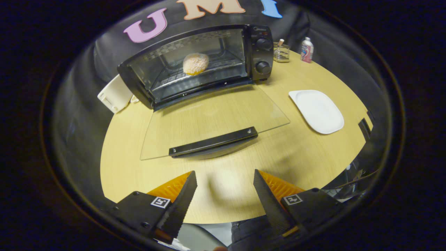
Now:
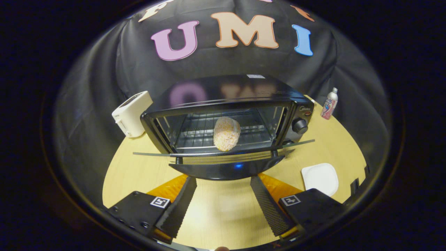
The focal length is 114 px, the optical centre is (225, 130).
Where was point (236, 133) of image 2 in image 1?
[202, 59]
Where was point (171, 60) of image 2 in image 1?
[144, 40]
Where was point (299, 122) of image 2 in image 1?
[259, 40]
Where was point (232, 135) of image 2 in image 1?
[198, 59]
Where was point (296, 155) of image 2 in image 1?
[279, 83]
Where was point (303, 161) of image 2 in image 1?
[289, 87]
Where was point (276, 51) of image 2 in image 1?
[243, 15]
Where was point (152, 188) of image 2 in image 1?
[136, 144]
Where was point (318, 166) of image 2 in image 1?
[307, 92]
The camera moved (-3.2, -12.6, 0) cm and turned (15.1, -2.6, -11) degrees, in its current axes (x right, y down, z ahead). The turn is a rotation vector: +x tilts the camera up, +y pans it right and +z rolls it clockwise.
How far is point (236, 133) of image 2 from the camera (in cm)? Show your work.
Match in image 1: (202, 59)
Lens distortion: too large to triangulate
Estimated depth ≈ 23.1 cm
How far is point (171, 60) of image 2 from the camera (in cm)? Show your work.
Match in image 1: (144, 40)
Lens distortion: too large to triangulate
Estimated depth ≈ 47.6 cm
